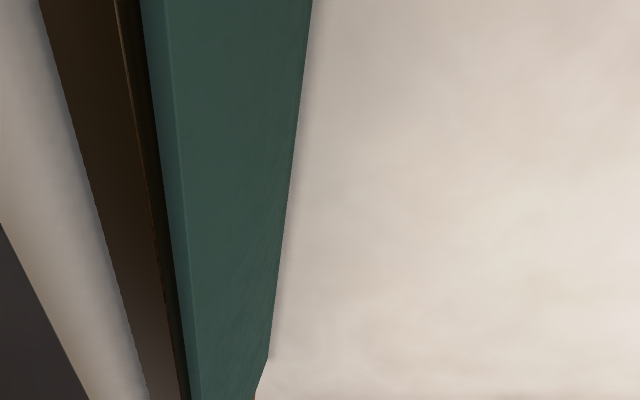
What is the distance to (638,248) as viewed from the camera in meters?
0.606

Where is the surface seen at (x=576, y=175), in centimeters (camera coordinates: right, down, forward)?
(57.8, -5.5, 56.0)

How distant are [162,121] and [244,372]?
72.9 centimetres

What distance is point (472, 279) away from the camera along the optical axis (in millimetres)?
726

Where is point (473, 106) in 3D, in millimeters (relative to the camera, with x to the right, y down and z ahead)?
(332, -202, 538)

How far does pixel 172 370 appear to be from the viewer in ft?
1.154

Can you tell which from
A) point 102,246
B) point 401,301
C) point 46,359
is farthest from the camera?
point 401,301

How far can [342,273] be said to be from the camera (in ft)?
2.633

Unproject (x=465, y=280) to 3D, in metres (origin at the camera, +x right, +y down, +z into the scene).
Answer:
(0.428, 0.237, 0.732)

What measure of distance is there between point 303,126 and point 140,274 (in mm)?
464

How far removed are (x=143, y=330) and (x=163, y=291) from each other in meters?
0.093

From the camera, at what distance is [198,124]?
0.237 meters

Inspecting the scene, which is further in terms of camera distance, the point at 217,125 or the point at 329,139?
the point at 329,139

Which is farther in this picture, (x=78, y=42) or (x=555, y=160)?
(x=555, y=160)

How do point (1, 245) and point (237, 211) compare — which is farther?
point (237, 211)

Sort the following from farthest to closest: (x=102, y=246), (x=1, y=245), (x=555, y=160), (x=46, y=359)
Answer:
(x=555, y=160) > (x=102, y=246) > (x=46, y=359) > (x=1, y=245)

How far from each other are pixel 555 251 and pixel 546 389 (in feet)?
1.961

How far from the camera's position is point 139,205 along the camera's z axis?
0.228m

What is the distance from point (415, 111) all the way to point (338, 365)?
0.995m

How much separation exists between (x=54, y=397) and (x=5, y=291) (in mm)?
91

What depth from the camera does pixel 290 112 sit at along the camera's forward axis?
0.535m

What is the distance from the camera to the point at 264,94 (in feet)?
1.230

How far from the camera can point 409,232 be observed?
69.6cm
